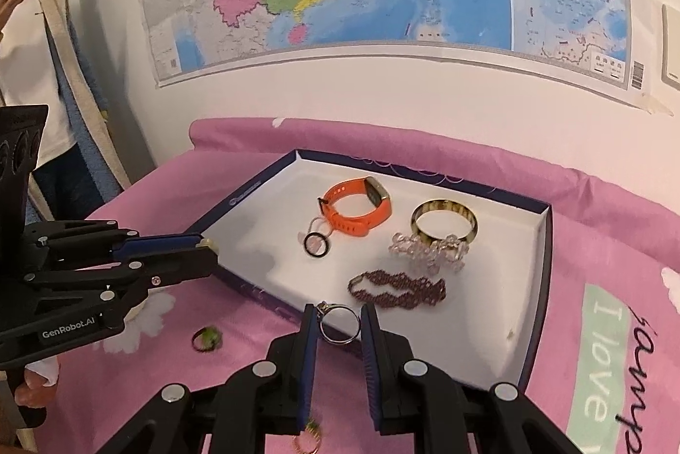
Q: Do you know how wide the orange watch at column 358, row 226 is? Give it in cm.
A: 6.1cm
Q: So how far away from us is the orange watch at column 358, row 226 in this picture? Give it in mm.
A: 254mm
